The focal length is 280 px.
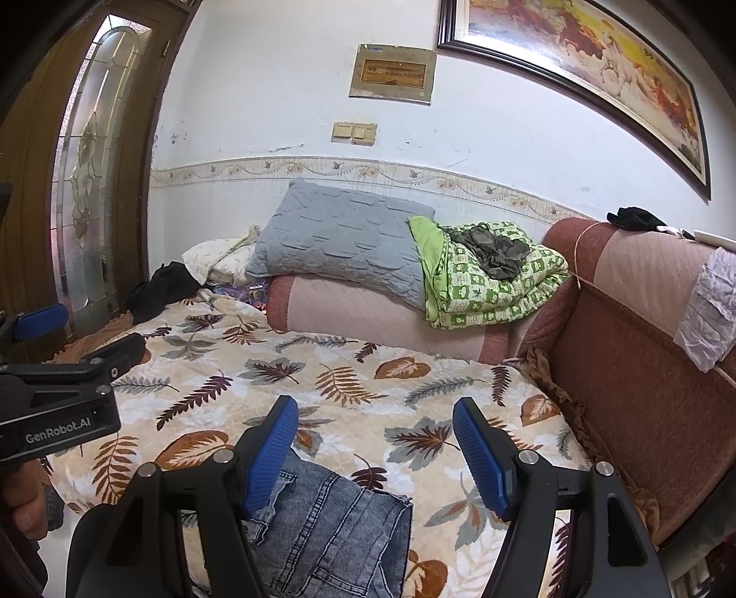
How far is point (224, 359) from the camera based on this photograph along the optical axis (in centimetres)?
65.7

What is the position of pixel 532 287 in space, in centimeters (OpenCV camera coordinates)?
(48.0, -11.2, 74.8)

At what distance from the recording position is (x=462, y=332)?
840 mm

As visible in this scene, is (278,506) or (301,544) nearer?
(301,544)

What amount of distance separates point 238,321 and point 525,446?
2.830 ft

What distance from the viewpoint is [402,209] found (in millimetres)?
919

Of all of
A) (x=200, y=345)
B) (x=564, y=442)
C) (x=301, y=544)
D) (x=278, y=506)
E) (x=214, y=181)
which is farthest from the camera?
(x=214, y=181)

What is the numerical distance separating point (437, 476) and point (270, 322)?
708 mm

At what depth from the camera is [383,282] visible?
0.830 meters

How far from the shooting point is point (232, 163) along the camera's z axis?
1000 mm

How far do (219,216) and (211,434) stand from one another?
104.6 cm

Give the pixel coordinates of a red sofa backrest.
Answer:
(644, 349)

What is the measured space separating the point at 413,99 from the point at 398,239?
0.626m

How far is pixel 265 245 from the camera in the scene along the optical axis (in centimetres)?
84.5

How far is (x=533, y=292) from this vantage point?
30.03 inches

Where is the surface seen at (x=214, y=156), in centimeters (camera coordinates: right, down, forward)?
(-73.5, -78.0, 98.9)

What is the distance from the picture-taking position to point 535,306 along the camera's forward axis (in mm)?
773

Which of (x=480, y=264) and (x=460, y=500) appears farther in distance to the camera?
(x=480, y=264)
